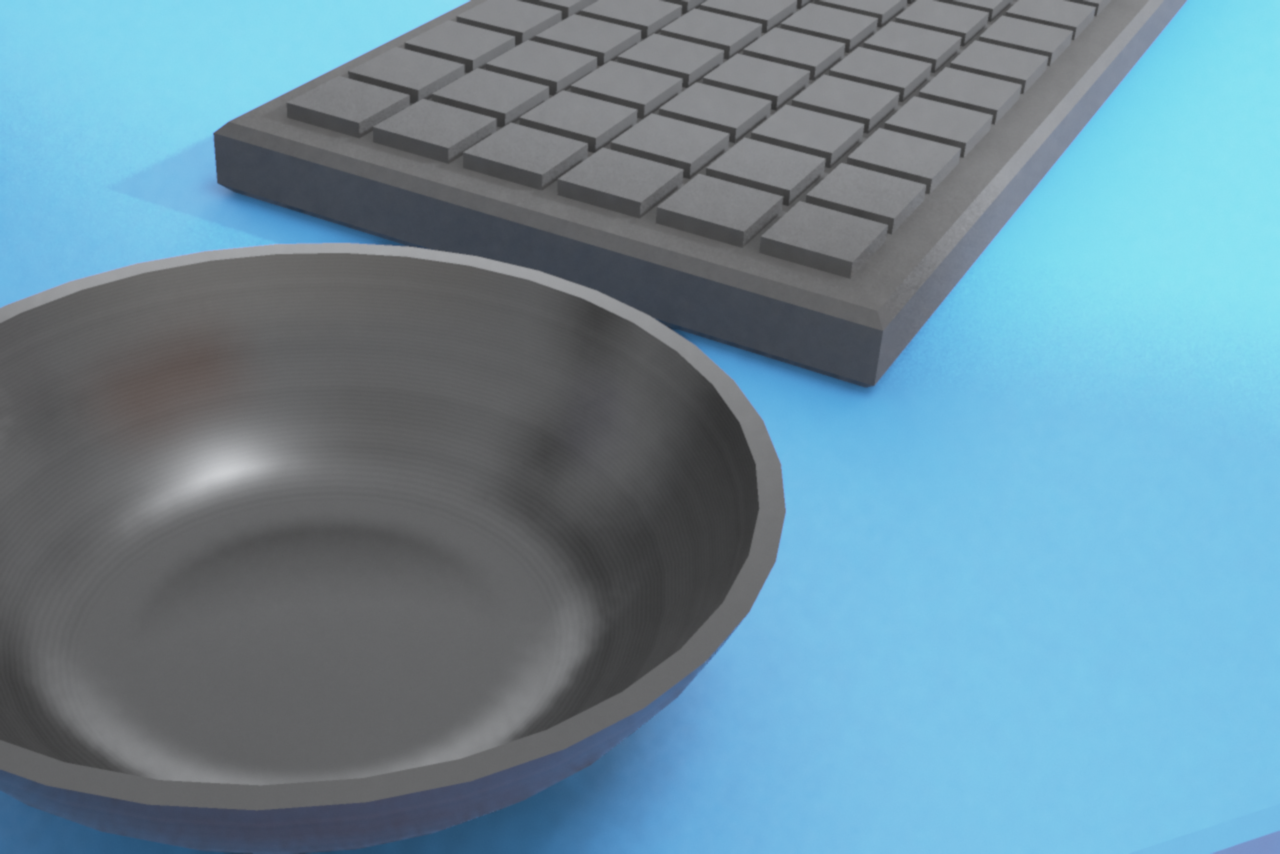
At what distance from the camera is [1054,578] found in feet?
0.763

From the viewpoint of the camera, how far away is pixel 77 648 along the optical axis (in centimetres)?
20.3

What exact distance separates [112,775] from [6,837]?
0.041 meters

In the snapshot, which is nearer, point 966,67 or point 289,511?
point 289,511

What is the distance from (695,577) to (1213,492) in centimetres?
9.6

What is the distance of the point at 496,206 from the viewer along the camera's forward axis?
289 millimetres

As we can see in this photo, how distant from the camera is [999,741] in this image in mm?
205

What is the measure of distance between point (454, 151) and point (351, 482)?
0.291ft

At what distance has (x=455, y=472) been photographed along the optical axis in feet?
0.761

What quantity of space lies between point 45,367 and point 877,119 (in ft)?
0.556

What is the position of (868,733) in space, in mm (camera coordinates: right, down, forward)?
(27, 37, 205)

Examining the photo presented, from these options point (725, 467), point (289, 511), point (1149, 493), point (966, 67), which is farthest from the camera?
point (966, 67)

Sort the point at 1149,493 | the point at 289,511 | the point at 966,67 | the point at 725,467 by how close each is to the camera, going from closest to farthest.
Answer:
1. the point at 725,467
2. the point at 289,511
3. the point at 1149,493
4. the point at 966,67

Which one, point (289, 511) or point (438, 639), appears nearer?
point (438, 639)

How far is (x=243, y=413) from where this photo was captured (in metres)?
0.233

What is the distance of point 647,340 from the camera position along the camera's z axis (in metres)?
0.222

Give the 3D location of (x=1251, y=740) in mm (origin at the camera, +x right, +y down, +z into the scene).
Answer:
(74, 38, 208)

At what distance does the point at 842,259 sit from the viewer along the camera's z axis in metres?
0.272

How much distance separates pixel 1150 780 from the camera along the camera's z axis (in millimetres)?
201

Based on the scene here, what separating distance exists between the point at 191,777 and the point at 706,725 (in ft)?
0.196

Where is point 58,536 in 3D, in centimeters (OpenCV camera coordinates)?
(-7.3, 1.4, 21.3)

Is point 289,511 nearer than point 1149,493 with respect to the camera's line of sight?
Yes

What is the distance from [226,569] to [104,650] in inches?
0.78
